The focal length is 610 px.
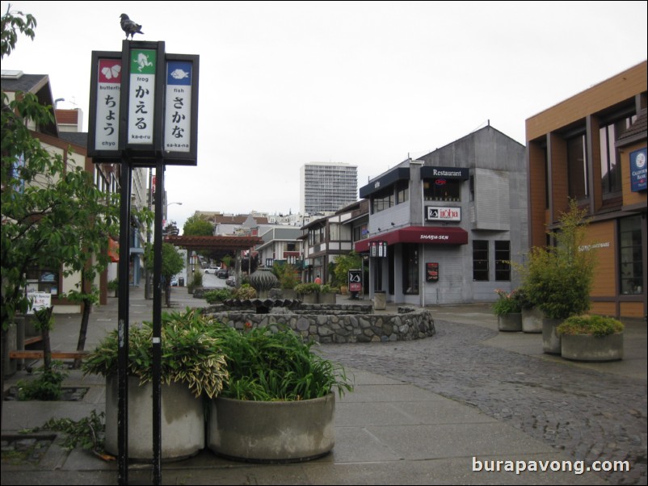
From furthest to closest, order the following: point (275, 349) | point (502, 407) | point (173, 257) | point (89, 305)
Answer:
point (173, 257), point (89, 305), point (502, 407), point (275, 349)

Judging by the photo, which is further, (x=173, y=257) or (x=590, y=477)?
(x=173, y=257)

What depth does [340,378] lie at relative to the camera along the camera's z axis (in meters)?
10.1

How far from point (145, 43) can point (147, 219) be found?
2663 millimetres

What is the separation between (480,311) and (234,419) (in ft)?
81.8

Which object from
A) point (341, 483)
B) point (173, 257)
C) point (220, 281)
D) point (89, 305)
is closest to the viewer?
point (341, 483)

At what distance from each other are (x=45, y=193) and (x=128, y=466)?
8.53 feet

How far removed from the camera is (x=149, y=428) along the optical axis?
5195 mm

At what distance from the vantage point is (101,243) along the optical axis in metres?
6.69

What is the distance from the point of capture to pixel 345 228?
57469 mm

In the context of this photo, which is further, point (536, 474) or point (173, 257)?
point (173, 257)

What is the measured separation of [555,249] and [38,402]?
1152cm

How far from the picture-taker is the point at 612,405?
300 inches

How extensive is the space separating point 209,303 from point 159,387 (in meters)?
27.3

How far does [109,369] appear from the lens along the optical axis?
5.43 meters

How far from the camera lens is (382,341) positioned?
52.6 feet

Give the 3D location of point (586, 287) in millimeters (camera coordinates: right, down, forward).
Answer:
(5637, 961, 13109)

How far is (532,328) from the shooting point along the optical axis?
1706cm

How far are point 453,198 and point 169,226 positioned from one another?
101 feet

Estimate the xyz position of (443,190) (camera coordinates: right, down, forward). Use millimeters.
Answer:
(7034, -3076, 36094)

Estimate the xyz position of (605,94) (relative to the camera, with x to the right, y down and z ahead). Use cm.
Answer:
(1001, -527, 2173)

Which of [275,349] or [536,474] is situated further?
[275,349]

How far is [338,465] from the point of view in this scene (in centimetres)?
526
